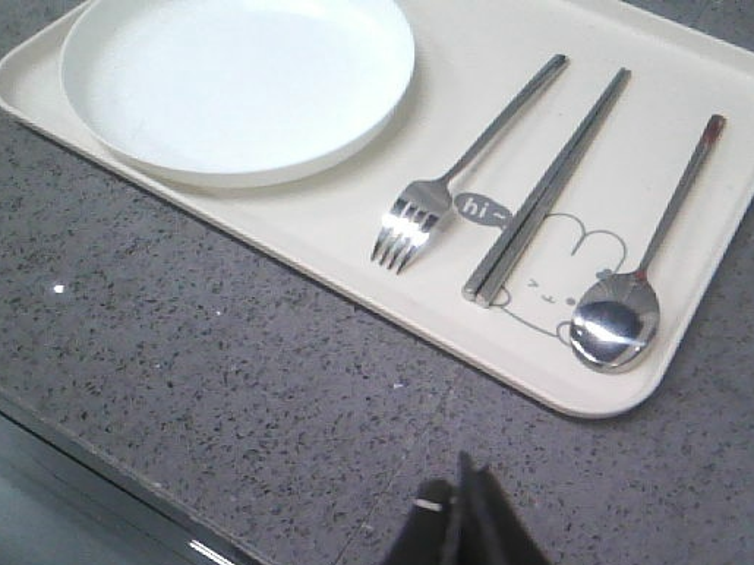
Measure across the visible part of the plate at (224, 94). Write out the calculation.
True size ~ 17.1 cm
Edges: (65, 93), (403, 93)
Size in the image = 403 - 65 = 338 px
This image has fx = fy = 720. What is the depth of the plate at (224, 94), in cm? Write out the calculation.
Depth = focal length * true size / size in the image = 720 * 17.1 / 338 = 36.4 cm
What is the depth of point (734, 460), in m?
0.300
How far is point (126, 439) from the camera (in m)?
0.292
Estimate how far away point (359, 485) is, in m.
0.286
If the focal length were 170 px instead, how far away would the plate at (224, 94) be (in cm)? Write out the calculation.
Depth = focal length * true size / size in the image = 170 * 17.1 / 338 = 8.6 cm
